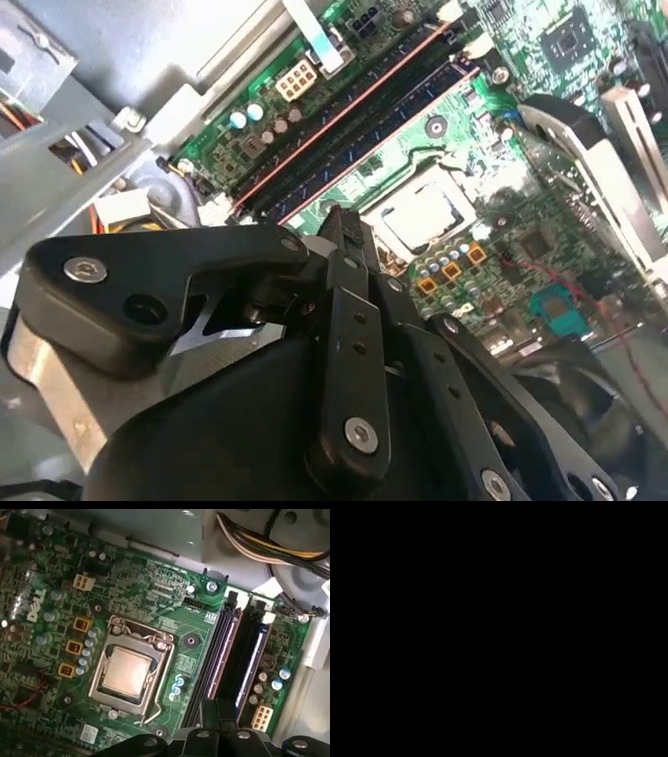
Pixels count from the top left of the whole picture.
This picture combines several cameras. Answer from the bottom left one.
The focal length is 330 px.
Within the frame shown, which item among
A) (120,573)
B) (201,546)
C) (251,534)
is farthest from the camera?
(120,573)

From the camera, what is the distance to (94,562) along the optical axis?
0.250 m

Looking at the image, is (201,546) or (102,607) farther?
(102,607)

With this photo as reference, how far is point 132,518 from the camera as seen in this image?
167 mm

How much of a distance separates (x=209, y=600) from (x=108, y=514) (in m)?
0.101

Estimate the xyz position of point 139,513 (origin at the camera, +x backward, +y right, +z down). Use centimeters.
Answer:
(-14.6, -1.2, -5.4)

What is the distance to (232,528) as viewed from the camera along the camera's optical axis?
0.227 m

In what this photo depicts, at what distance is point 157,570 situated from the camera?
24.7 centimetres

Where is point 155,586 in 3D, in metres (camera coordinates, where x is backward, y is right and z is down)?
(-0.248, -0.007, -0.036)

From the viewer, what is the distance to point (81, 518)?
0.780 ft

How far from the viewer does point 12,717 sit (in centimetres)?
27.0

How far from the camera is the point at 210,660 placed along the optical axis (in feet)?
0.795

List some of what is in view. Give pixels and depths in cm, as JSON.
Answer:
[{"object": "green motherboard", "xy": [132, 650], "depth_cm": 24.9}]

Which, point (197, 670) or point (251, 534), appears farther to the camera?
point (197, 670)

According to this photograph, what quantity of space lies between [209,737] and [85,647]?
15.8 cm

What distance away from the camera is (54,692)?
264 mm

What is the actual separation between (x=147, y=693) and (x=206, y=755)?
0.150 metres

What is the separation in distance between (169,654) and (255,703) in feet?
0.237
